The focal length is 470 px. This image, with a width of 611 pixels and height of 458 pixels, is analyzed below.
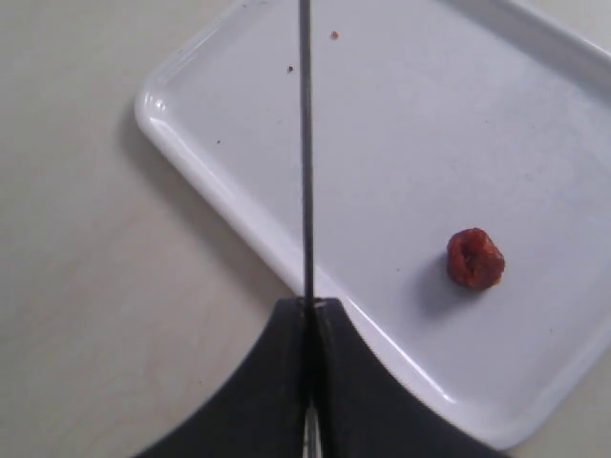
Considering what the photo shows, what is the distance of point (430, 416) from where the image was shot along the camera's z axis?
0.225 feet

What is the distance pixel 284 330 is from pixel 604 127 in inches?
8.32

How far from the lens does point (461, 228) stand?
0.225 m

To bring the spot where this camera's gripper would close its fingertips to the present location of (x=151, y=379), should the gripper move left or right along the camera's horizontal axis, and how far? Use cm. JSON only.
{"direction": "left", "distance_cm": 7.3}

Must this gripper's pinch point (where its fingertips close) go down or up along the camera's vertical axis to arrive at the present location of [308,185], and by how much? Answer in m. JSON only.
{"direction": "up", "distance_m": 0.044}

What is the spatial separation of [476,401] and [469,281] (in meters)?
0.049

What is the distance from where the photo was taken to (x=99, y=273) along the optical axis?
246 mm

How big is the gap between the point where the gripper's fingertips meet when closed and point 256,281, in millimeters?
114

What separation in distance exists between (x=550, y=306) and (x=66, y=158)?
265 millimetres

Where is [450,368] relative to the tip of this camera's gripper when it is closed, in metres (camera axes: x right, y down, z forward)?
(0.062, 0.038, 0.085)

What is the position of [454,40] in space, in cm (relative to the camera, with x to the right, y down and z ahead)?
(8.4, -9.3, 26.2)

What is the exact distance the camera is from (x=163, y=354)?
8.88 inches

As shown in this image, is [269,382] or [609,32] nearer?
[269,382]

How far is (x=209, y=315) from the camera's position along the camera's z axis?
0.229 meters

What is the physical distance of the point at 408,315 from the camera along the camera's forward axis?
21.5cm

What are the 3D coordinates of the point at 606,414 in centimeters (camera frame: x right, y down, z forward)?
(12.2, 8.3, 19.0)

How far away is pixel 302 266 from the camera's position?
8.96 inches

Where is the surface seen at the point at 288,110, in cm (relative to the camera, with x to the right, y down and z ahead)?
(-0.8, -5.5, 26.3)

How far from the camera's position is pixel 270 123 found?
10.30 inches

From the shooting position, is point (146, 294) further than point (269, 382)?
Yes

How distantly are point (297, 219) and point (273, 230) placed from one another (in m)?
0.013

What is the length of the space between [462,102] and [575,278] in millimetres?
101

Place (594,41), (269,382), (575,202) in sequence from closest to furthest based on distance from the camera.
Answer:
(269,382), (575,202), (594,41)

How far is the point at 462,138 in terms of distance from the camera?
0.241m

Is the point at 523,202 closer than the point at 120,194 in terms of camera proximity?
Yes

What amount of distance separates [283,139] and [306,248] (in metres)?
0.064

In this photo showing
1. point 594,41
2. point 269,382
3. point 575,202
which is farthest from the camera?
point 594,41
